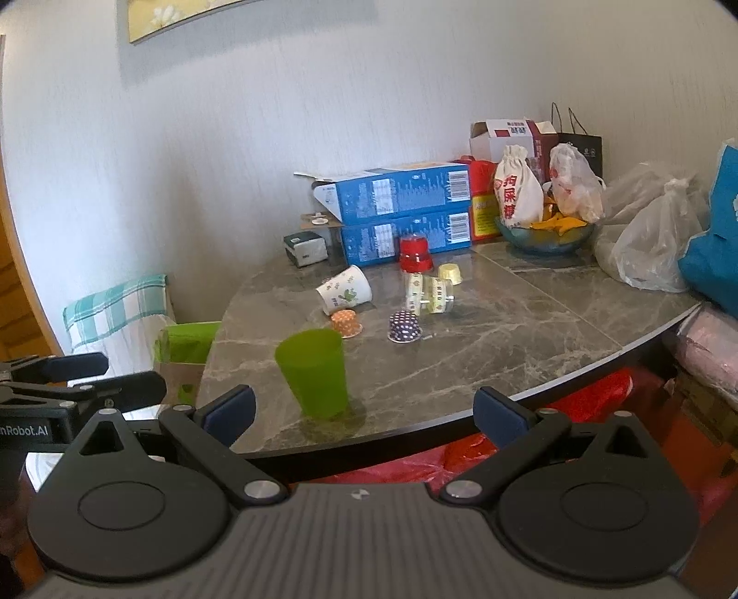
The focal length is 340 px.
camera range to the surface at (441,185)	71.0 cm.
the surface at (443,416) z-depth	32.8 cm.
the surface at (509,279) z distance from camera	58.3 cm.
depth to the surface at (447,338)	45.4 cm.
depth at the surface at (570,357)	36.0 cm.
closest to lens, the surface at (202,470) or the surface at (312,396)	The surface at (202,470).
